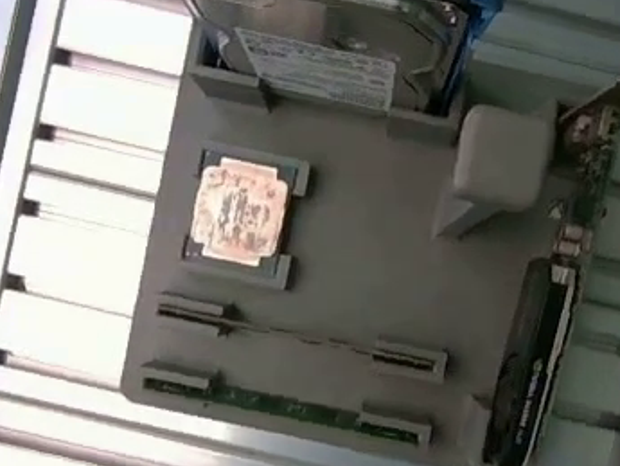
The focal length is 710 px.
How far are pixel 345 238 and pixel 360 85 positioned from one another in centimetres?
8.4

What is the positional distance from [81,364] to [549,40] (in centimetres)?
29.7

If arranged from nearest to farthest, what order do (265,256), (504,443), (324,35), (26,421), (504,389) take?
(324,35), (504,443), (504,389), (265,256), (26,421)

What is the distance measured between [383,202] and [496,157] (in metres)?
0.140

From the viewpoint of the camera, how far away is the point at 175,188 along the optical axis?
37.2cm

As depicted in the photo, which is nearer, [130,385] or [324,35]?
[324,35]

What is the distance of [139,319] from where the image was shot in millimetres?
370

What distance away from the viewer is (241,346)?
0.363 m

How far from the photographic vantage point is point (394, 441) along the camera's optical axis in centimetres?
32.9

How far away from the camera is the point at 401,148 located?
363mm

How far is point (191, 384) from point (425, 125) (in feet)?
0.541

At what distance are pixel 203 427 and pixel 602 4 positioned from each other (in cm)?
30.4

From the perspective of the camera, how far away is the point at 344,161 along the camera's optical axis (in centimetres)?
36.5

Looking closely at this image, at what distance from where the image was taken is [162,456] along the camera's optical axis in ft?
1.217

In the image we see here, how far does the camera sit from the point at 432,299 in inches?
13.99

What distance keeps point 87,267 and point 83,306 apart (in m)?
0.021

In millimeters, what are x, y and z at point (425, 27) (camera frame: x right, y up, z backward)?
(38, 66, -234)

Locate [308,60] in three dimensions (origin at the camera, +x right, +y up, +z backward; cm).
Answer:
(0.0, 6.8, -29.3)

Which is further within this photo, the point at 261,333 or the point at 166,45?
the point at 166,45

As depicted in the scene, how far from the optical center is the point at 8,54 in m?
0.394

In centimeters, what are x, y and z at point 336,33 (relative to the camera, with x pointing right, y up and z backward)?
(1.0, 6.9, -25.7)

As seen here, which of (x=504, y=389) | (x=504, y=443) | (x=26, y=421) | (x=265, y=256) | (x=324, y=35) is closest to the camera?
(x=324, y=35)
